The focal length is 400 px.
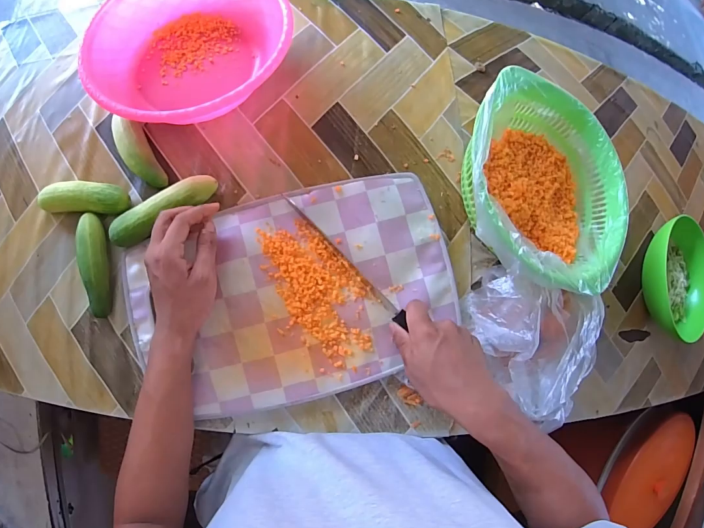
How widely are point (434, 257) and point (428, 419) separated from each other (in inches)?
7.47

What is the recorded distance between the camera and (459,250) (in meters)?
0.483

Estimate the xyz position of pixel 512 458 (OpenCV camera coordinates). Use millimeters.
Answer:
(160, 175, 323)

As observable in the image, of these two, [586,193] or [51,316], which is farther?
[586,193]

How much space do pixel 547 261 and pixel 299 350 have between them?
27.4cm

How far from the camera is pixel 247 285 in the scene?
415 millimetres

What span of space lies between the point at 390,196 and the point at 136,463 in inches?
15.48

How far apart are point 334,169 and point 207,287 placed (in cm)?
20.5

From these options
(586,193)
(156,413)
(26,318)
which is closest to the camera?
(156,413)

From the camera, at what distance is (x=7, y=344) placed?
0.356 m

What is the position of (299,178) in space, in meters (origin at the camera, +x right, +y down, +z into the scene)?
(-0.059, -0.099, 0.452)

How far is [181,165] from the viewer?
0.426 m

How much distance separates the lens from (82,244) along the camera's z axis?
36.2 cm

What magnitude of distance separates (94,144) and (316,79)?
0.970 ft

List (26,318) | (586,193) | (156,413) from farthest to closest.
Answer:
(586,193), (26,318), (156,413)

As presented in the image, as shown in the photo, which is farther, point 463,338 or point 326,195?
point 326,195

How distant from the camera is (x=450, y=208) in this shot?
484mm

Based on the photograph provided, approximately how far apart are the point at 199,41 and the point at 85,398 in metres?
0.481

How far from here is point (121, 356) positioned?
388 millimetres

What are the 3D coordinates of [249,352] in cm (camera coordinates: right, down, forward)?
(-10.7, 9.4, 40.7)

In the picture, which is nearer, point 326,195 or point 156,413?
point 156,413

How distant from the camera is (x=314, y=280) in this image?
1.399ft

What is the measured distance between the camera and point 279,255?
423 mm
